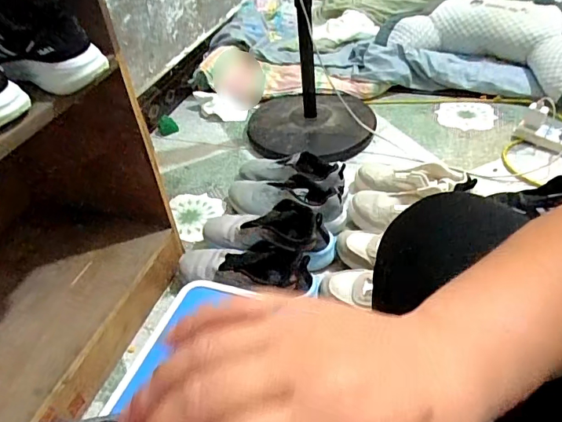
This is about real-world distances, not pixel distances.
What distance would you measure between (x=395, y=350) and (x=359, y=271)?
0.691 m

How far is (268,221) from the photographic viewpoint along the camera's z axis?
0.920 m

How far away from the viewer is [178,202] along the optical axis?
45.90 inches

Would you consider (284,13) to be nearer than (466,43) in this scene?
No

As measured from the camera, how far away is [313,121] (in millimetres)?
1275

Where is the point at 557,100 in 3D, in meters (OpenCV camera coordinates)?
(0.714, -0.285, 1.168)

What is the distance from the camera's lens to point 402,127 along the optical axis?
50.25 inches

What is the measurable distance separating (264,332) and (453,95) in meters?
1.309

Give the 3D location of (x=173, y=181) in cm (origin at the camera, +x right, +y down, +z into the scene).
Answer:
(-28.4, -7.7, 122.8)

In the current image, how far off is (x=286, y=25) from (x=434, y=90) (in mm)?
697

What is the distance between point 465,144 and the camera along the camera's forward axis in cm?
118.3

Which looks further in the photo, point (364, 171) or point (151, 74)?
point (151, 74)

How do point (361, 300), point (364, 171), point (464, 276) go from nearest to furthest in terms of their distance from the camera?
point (464, 276)
point (361, 300)
point (364, 171)

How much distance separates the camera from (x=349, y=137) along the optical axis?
1208 mm

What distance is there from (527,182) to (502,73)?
391 millimetres

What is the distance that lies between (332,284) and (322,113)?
61.8 centimetres

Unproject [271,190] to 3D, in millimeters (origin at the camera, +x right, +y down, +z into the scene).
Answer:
(-21, -47, 1053)

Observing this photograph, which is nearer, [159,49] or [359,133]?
[359,133]

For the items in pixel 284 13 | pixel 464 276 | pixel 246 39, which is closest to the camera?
pixel 464 276

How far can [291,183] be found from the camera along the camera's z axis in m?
1.049

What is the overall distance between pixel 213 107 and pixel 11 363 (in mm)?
963

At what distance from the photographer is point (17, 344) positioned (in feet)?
2.521

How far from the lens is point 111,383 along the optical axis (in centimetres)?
81.0
